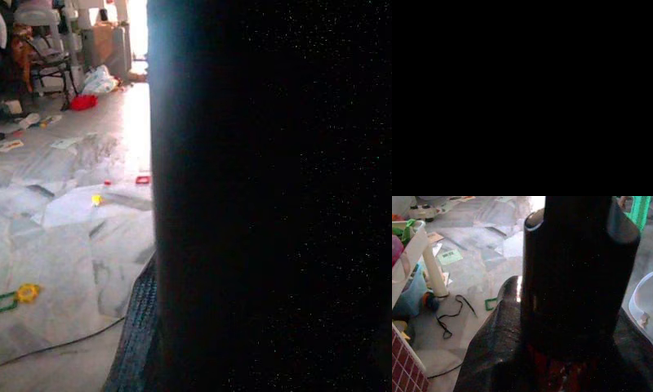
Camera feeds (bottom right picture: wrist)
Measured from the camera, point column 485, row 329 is 0.07 m away.
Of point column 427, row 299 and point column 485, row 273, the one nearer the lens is point column 427, row 299.
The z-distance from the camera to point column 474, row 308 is 1.15 m.
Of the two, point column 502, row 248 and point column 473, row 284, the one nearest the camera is point column 473, row 284.
